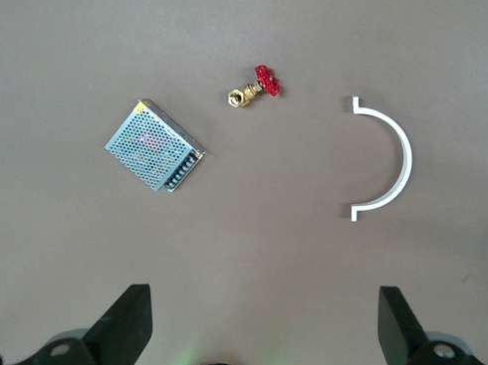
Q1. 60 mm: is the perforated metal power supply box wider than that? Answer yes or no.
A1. yes

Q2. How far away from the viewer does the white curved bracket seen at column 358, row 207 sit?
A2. Depth: 613 mm.

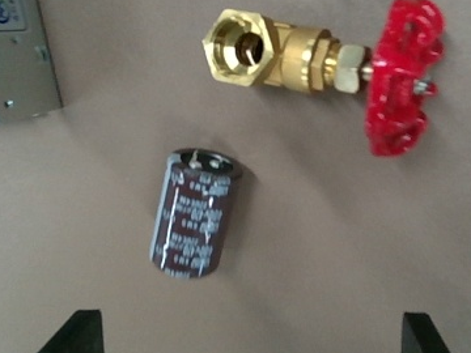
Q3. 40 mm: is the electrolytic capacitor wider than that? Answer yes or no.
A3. no

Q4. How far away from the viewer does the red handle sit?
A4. Depth: 149 mm.

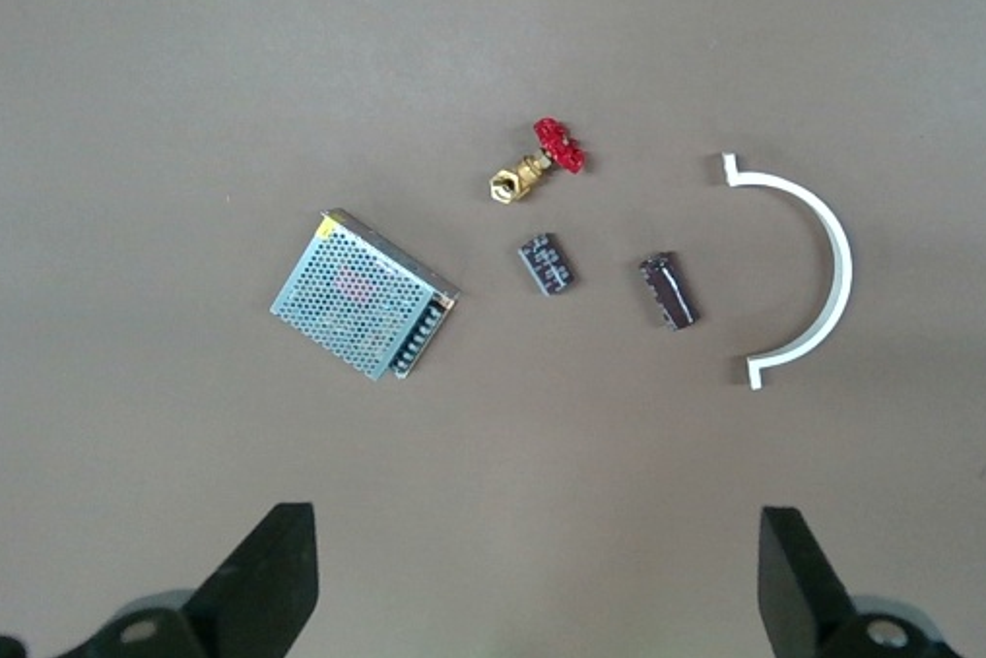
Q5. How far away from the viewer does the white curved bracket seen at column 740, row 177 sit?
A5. Depth: 606 mm.

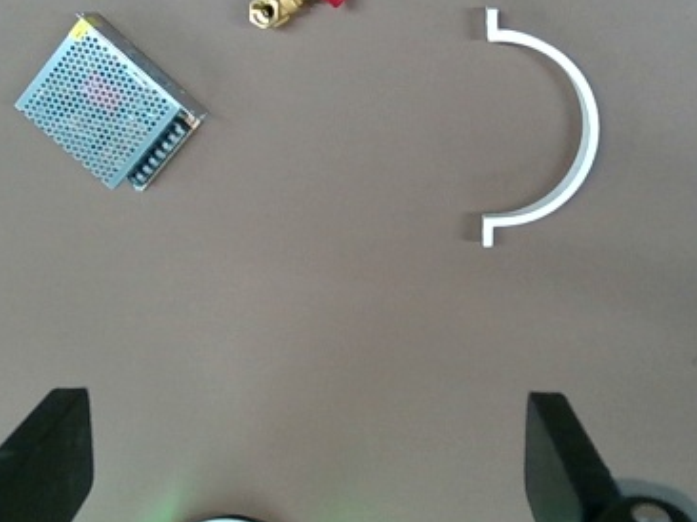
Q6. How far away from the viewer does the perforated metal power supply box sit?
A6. Depth: 618 mm.

